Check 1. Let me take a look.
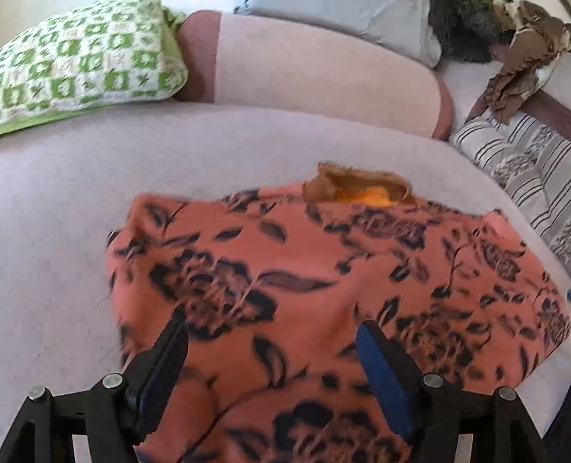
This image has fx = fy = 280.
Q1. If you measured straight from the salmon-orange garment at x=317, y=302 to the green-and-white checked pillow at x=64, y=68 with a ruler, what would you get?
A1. 50.3 cm

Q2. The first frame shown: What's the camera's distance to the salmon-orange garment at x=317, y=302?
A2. 17.2 cm

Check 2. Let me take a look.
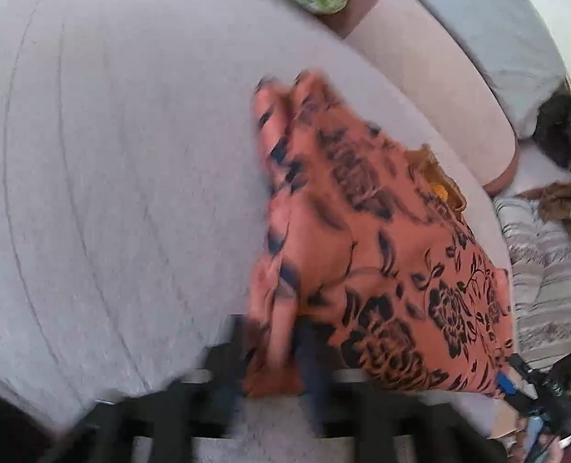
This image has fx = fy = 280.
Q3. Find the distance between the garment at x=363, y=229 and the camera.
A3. 16.7 cm

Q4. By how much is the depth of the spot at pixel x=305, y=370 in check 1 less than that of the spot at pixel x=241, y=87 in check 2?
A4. 6.9 cm

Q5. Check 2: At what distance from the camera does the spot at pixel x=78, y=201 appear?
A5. 10.5 cm

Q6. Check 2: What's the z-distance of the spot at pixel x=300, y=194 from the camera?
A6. 14.2 cm

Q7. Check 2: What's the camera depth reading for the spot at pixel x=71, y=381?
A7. 7.6 cm

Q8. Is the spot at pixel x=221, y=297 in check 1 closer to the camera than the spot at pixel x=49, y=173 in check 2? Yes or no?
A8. No

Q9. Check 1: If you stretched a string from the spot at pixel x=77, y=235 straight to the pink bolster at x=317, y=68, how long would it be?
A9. 58.6 cm

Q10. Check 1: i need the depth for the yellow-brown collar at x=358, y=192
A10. 31.3 cm

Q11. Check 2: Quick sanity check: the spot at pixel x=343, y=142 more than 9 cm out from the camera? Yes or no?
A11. Yes

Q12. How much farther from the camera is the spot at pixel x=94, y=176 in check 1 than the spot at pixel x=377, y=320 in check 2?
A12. 10.8 cm

